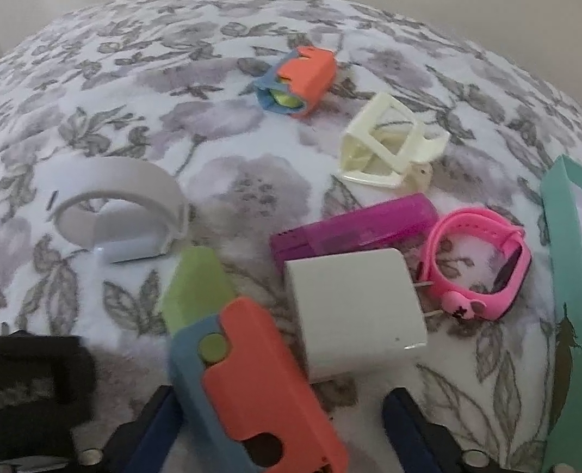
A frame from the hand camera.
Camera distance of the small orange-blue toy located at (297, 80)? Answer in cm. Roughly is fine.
It's roughly 19 cm from the lens.
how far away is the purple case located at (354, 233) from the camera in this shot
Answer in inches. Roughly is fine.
Maybe 6 in.
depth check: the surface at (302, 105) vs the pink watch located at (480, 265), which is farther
The surface at (302, 105) is the farther one.
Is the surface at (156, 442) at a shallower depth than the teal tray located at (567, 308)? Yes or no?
Yes
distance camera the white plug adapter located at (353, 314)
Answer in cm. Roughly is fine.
Approximately 10 cm.
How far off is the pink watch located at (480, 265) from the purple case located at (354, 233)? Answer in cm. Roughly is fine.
The distance is about 7 cm.
